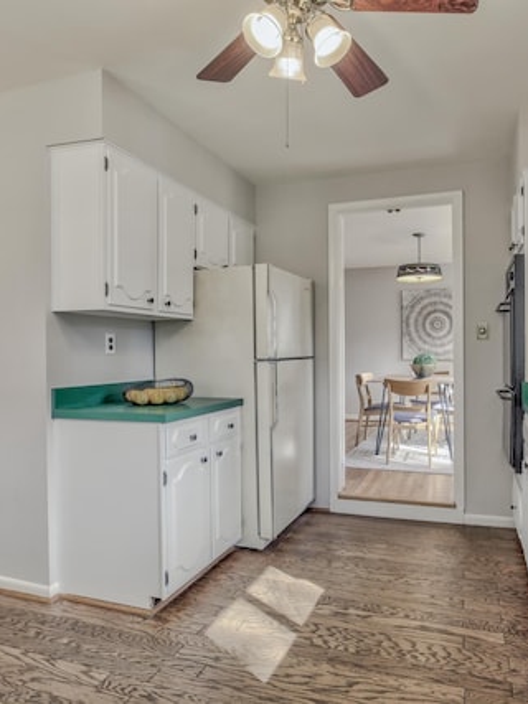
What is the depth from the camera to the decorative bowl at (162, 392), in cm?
245.8
